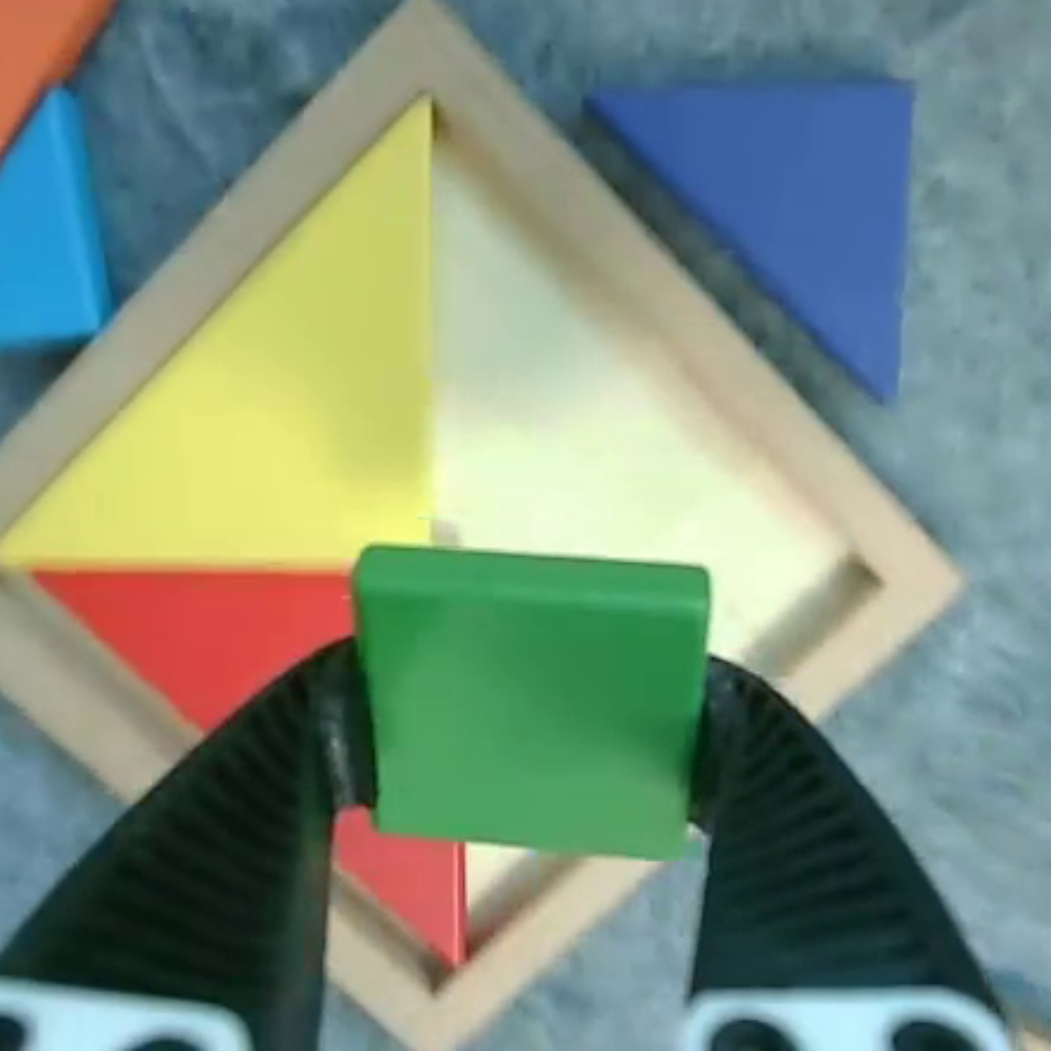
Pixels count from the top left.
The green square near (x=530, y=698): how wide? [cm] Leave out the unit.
4.0

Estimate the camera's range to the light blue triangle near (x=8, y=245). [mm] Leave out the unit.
156

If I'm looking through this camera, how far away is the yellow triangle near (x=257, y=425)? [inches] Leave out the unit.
6.3

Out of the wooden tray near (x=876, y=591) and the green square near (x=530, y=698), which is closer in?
green square

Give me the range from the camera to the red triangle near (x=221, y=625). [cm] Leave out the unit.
16.6

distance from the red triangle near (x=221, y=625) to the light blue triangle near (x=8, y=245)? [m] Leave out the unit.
0.064

